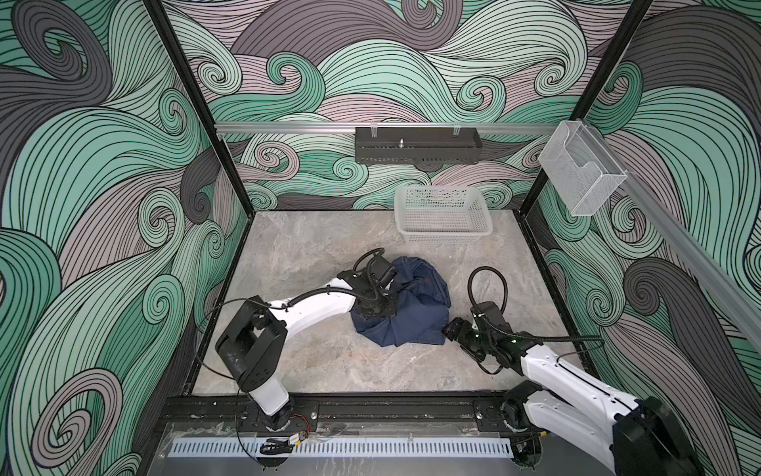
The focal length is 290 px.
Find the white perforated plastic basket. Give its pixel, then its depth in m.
(424, 214), 1.239 m
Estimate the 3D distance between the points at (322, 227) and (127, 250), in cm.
64.2
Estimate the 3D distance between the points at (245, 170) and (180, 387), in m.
0.757
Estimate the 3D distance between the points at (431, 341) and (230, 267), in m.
0.796
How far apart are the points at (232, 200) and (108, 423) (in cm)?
76.1
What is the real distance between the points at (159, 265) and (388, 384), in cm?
69.8
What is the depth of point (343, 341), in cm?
88.1
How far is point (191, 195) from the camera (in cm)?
89.7
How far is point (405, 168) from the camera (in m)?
1.144
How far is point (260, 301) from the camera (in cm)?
48.0
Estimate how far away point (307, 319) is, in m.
0.526
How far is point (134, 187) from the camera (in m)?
0.680
